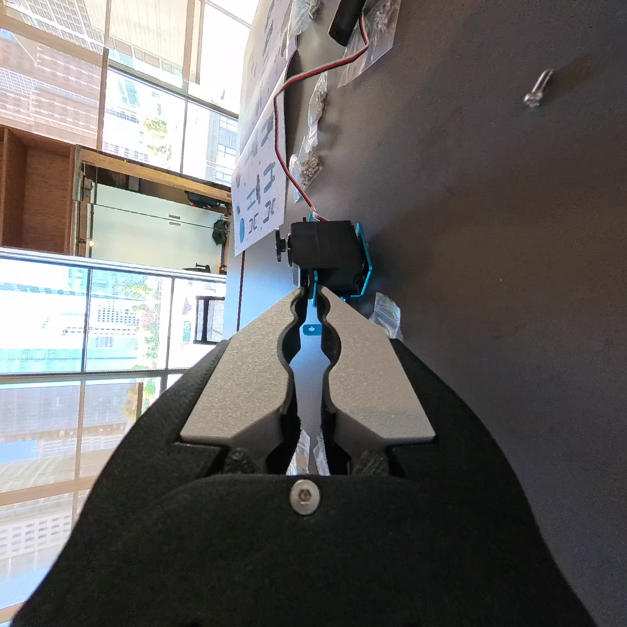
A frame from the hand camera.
(1) Of the spot at pixel x=216, y=76 and the spot at pixel x=622, y=344, which one is farther from the camera?
Solution: The spot at pixel x=216, y=76.
(2) What's the depth to the spot at pixel x=217, y=41?
Solution: 10.7 ft.
(3) what is distance between the spot at pixel x=25, y=86 and the spot at pixel x=216, y=76
Solution: 6.2 ft.
(4) How much is the distance from the spot at pixel x=50, y=392 to the spot at pixel x=56, y=167?
Solution: 7.2 ft.
(5) Looking at this photo, what's the depth of the spot at pixel x=25, y=86?
Solution: 8.1 ft.
(6) Between the spot at pixel x=217, y=41 and the spot at pixel x=622, y=344, how far is it?
Solution: 15.8 ft.
(7) Can you tell me whether the spot at pixel x=360, y=370 or the spot at pixel x=56, y=167 is closer to the camera?
Solution: The spot at pixel x=360, y=370.
(8) distance from camera to the spot at pixel x=50, y=392?
Solution: 8.9 ft.
